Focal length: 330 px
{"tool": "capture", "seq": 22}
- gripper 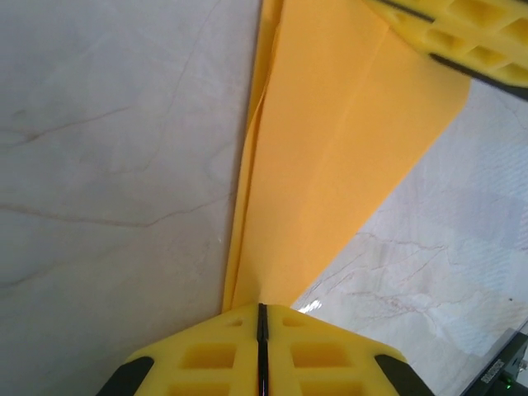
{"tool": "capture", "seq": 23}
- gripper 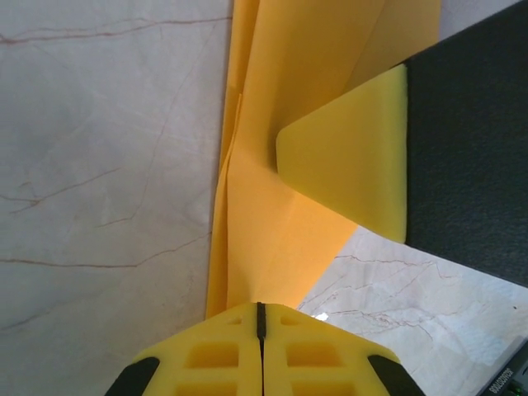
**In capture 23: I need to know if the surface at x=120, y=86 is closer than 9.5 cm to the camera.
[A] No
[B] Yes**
[B] Yes

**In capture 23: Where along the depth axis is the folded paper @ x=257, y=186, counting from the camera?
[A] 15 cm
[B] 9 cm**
[B] 9 cm

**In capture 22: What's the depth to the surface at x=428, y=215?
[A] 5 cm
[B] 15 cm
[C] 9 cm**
[B] 15 cm

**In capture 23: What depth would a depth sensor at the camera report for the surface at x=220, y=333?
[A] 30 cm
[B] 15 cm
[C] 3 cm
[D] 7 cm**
[D] 7 cm

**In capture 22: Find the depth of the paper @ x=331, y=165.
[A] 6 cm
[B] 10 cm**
[B] 10 cm

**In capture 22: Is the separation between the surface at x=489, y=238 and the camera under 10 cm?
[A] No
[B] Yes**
[A] No

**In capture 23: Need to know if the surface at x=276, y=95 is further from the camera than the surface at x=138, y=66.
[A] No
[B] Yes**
[B] Yes

